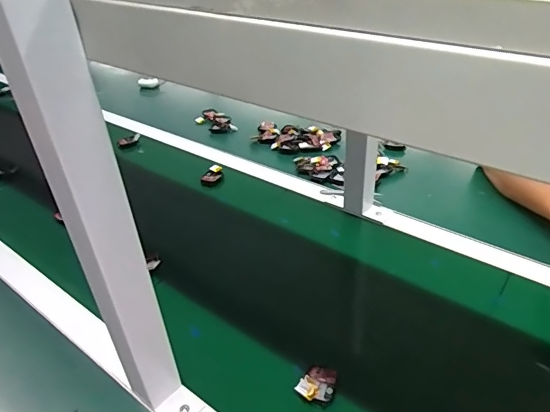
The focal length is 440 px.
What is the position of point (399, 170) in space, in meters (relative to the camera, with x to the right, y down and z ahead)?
(0.247, -0.070, 0.862)

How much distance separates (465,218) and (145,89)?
1007 mm

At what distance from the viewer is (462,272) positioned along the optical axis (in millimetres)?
633

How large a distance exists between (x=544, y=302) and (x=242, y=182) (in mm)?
551

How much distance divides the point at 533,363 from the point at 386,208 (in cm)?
32.2

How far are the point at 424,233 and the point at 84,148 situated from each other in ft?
1.77

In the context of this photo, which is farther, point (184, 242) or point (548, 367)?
point (184, 242)

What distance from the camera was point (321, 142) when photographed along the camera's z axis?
3.158 feet

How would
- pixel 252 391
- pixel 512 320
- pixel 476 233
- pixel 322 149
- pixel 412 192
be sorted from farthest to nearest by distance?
pixel 322 149, pixel 412 192, pixel 476 233, pixel 512 320, pixel 252 391

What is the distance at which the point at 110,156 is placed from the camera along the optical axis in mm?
335

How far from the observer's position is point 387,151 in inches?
37.23

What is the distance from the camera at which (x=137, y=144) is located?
3.344ft

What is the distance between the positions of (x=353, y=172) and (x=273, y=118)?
386 millimetres

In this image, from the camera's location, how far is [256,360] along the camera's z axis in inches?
20.54

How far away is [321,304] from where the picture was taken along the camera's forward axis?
2.512 feet

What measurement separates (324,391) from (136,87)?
111.1 cm

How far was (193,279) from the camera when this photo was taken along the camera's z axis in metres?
0.76

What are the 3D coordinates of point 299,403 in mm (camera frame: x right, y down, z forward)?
(26, 216, 478)

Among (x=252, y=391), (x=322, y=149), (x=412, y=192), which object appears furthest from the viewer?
(x=322, y=149)

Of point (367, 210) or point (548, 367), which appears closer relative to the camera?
point (548, 367)

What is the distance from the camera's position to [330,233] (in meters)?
0.75

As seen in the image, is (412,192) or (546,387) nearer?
(546,387)

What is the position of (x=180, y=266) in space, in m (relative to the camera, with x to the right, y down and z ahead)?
(-0.160, 0.103, 0.756)
